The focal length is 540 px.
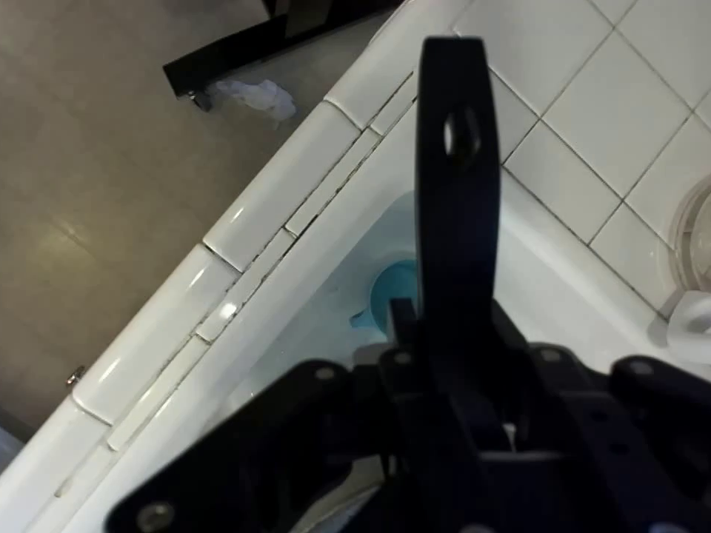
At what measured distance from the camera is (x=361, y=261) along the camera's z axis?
64.5 cm

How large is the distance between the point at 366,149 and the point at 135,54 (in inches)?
42.96

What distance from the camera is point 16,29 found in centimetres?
126.5

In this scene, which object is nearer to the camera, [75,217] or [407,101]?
[407,101]

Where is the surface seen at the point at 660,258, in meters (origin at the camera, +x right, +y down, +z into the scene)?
(0.289, -0.007, 0.520)

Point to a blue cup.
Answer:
(390,293)

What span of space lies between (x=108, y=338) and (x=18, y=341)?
201 millimetres

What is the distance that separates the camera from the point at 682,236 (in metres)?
0.504

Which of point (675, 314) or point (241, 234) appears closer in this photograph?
point (241, 234)

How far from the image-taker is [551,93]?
1.605ft

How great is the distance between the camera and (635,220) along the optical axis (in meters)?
0.512

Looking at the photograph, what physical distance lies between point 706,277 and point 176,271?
18.19 inches

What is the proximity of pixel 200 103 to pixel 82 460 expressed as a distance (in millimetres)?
1033

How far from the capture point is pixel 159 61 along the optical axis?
51.98 inches

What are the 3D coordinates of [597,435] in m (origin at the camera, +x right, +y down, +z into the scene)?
(0.041, 0.029, 0.093)

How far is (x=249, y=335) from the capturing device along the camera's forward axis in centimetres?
44.1

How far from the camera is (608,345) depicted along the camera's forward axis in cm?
56.6

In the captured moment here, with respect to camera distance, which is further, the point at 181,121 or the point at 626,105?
the point at 181,121
